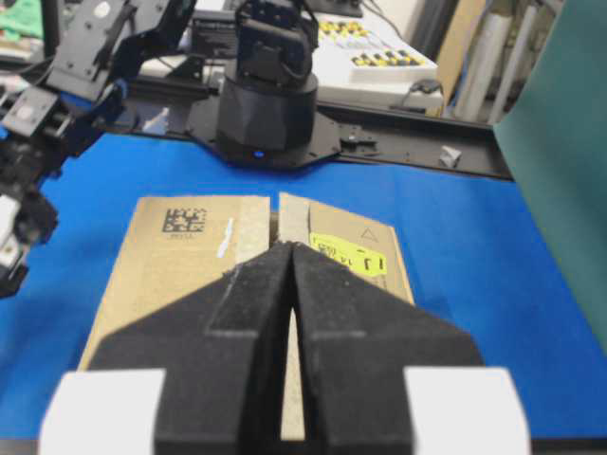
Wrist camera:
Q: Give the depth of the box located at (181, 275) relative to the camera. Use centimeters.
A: 41.1
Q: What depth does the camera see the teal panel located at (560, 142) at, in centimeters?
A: 78.4
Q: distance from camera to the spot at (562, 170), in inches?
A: 30.0
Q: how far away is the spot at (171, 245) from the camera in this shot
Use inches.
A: 17.2
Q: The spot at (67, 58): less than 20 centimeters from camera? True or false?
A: False.
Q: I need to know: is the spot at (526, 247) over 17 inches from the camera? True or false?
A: True.
